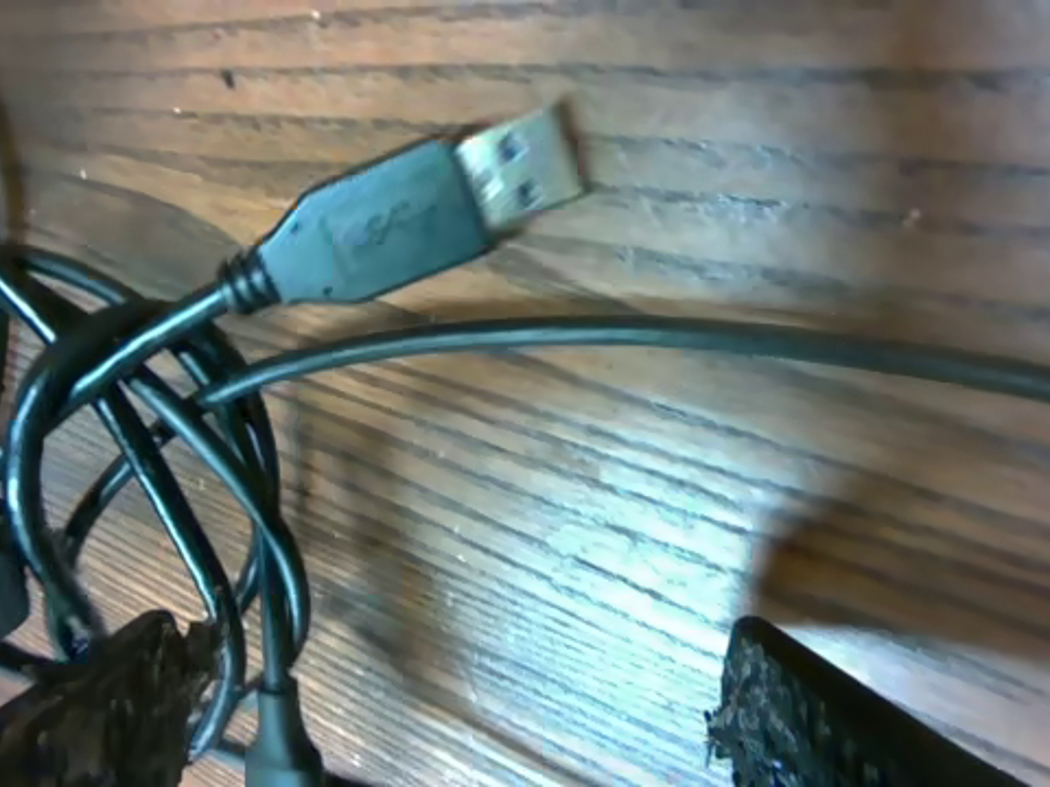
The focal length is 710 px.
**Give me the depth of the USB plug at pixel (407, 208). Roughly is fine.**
4 inches

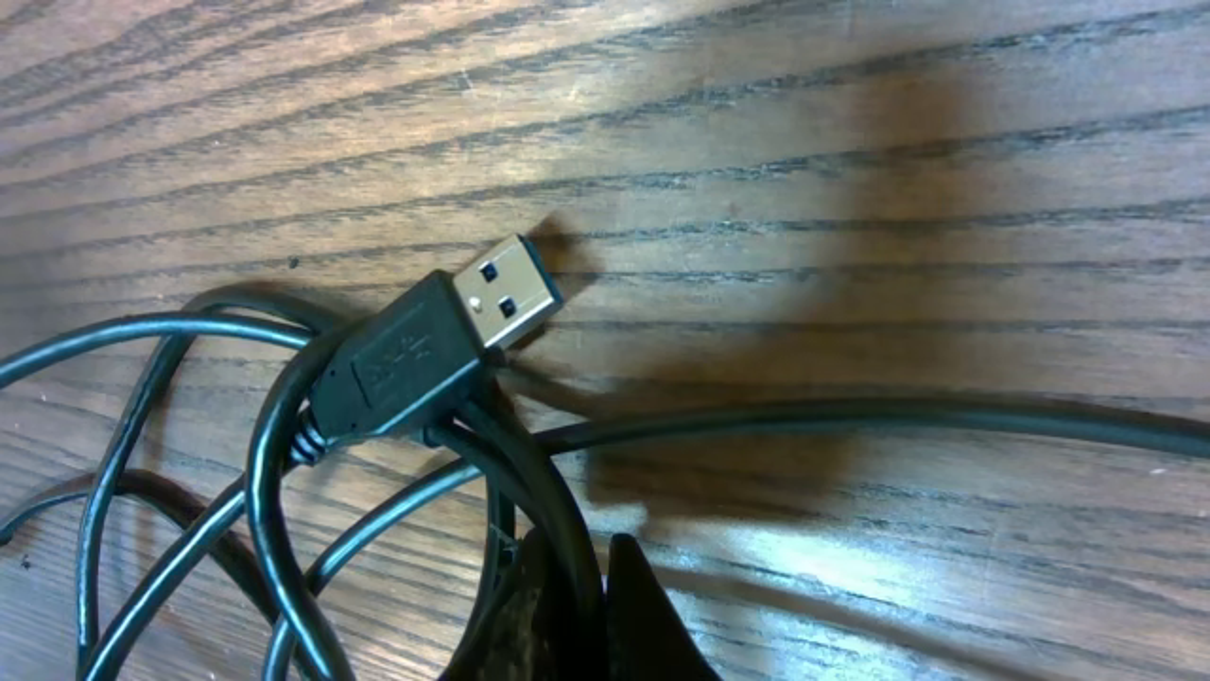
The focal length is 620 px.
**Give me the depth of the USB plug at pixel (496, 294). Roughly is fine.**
3 inches

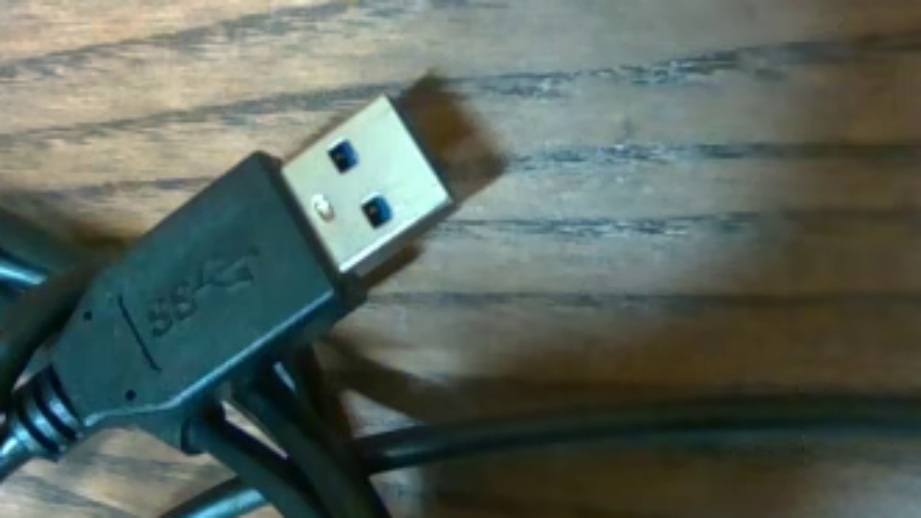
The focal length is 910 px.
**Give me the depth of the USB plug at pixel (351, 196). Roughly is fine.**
3 inches

